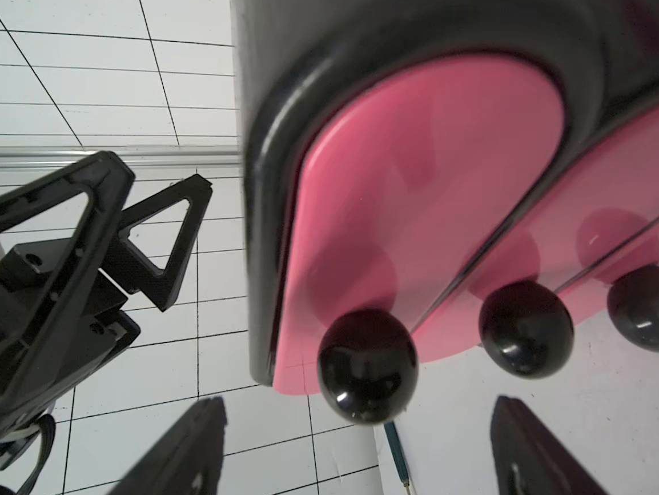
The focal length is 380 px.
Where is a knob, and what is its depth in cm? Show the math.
Position in the image: (366, 348)
Endpoints: (318, 368), (417, 365)
Span in pixels = sqrt((417 - 318)^2 + (368 - 365)^2) = 99 px
Real span: about 2.6 cm
Depth = focal length * real span / span in pixels = 380 * 2.6 / 99 = 10.0 cm
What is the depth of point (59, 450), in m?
0.52
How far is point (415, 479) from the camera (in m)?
0.47
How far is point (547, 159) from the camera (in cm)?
7.0
